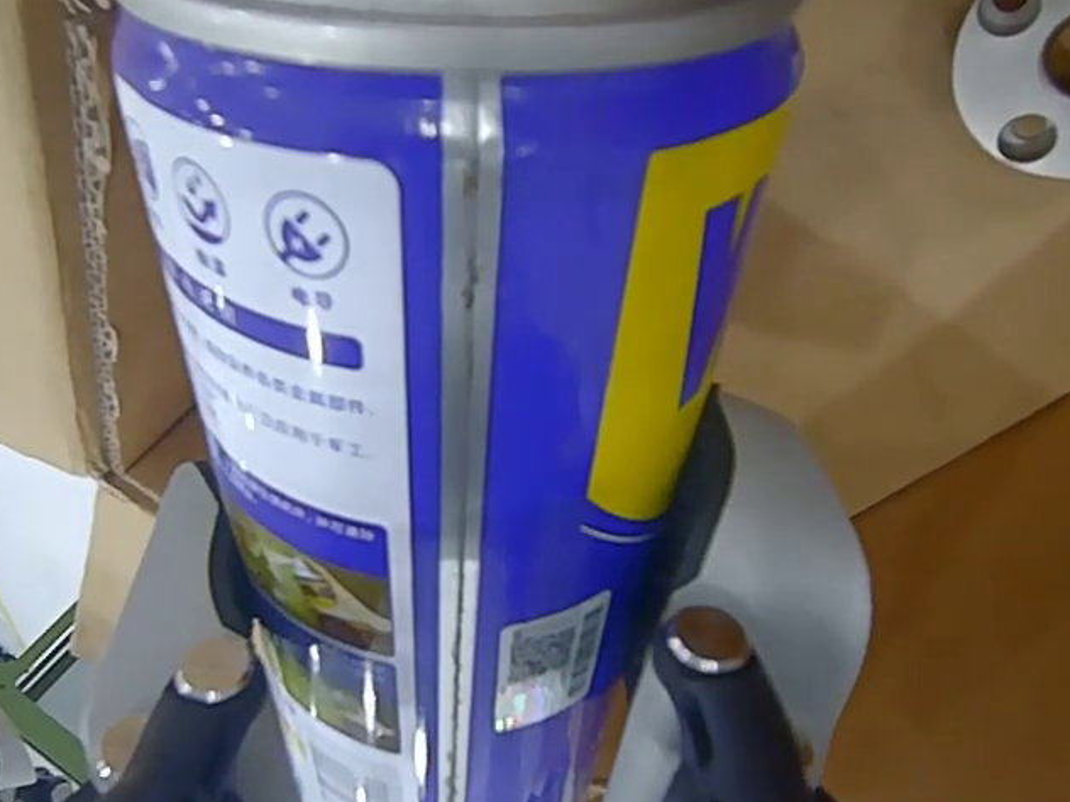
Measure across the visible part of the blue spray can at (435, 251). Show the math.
Actual size ≈ 5.7 cm
Endpoints: (158, 251), (744, 251)
Size in the image = 744 − 158 = 586 px
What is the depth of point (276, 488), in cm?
8.9
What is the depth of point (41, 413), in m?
0.202
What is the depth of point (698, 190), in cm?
6.9
